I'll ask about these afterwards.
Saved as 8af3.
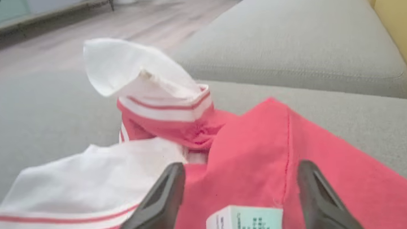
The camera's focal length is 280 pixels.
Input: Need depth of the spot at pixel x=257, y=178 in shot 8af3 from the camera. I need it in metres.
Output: 0.155 meters.
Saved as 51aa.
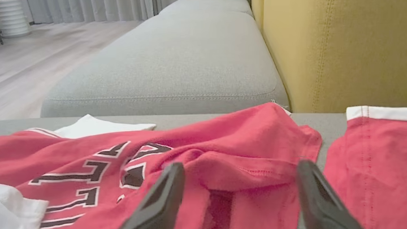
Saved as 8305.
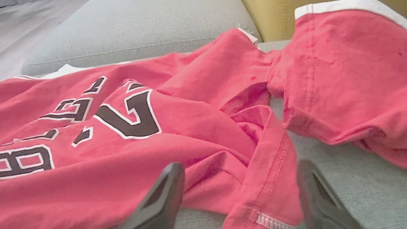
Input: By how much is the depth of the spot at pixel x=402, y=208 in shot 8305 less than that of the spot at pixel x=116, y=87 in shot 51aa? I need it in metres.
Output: 0.474 meters.
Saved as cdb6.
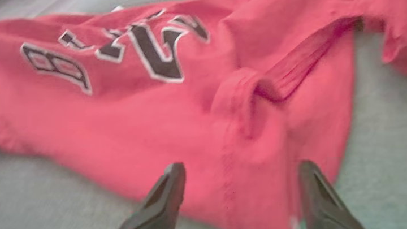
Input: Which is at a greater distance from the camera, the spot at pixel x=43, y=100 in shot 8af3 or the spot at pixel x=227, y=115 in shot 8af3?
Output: The spot at pixel x=43, y=100 in shot 8af3.
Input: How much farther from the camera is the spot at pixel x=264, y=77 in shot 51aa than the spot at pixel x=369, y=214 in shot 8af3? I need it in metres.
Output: 0.513 meters.
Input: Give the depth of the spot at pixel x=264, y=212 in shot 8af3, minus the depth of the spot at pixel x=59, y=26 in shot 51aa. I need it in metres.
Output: -3.513 meters.
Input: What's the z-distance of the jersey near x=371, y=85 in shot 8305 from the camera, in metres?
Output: 0.213 meters.
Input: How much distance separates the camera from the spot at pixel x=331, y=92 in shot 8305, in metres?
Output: 0.206 meters.
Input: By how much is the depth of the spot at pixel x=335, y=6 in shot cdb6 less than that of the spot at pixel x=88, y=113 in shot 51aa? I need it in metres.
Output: 0.366 meters.
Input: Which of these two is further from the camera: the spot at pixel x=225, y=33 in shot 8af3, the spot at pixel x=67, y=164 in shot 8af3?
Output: The spot at pixel x=225, y=33 in shot 8af3.
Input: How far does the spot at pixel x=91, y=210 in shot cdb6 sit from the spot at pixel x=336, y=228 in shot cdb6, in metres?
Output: 0.145 meters.
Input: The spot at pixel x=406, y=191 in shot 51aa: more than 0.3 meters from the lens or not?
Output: No.
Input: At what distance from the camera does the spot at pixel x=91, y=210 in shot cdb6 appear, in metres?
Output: 0.169 meters.
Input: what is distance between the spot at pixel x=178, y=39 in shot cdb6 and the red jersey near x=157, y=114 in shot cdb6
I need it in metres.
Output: 0.060 meters.
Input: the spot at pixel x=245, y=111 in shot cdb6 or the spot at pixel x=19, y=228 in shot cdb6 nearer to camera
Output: The spot at pixel x=245, y=111 in shot cdb6.
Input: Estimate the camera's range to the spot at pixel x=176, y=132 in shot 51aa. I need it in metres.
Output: 0.291 meters.
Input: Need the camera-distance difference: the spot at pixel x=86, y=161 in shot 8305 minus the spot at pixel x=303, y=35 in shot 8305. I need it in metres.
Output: -0.061 meters.
